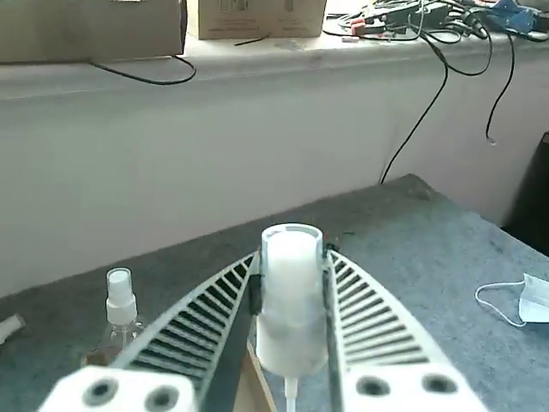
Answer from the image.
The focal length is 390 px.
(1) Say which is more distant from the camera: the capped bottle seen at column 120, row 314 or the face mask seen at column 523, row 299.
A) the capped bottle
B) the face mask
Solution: B) the face mask
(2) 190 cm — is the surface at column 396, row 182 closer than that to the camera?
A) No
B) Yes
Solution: B) Yes
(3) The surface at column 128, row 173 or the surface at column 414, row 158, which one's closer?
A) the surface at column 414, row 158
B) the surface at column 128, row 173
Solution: B) the surface at column 128, row 173
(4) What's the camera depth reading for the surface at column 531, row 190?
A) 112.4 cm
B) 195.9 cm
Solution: A) 112.4 cm
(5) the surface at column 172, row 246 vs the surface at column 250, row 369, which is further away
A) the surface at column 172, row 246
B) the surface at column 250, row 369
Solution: A) the surface at column 172, row 246
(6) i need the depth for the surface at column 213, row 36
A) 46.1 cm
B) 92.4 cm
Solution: A) 46.1 cm
